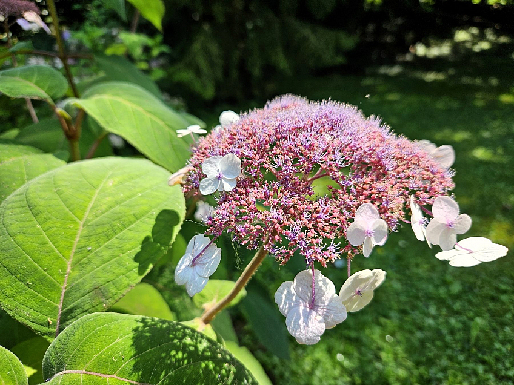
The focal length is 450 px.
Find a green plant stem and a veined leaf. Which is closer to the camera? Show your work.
Green plant stem: at (237, 286), depth ≈ 23.7 cm
Veined leaf: at (139, 120), depth ≈ 31.6 cm
Compare the depths: 23.7 < 31.6
Answer: green plant stem
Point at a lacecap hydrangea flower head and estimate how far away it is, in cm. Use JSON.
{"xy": [334, 218], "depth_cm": 19.1}
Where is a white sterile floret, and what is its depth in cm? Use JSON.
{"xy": [308, 309], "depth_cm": 18.3}
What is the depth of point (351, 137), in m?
0.21
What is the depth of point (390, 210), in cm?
20.1
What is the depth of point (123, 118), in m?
0.31
